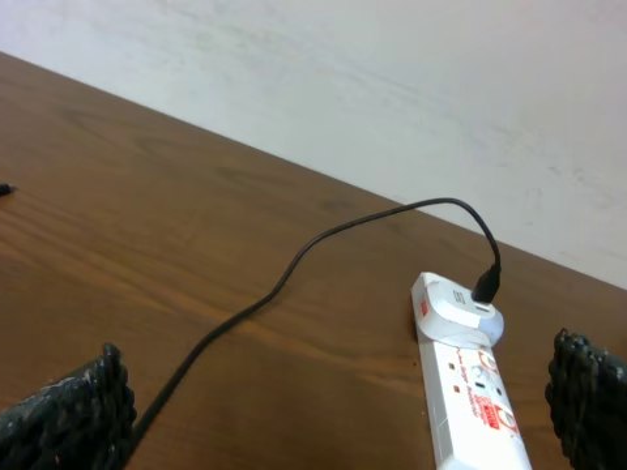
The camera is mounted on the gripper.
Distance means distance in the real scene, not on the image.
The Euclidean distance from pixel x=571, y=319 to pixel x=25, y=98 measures 0.706 metres.
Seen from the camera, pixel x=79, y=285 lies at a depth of 0.310 metres.
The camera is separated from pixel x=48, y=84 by 0.567 metres.
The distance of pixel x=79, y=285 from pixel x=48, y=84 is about 0.392 metres.
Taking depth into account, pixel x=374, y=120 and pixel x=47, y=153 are 0.383 metres apart.
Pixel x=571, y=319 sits 0.497 metres from the camera.
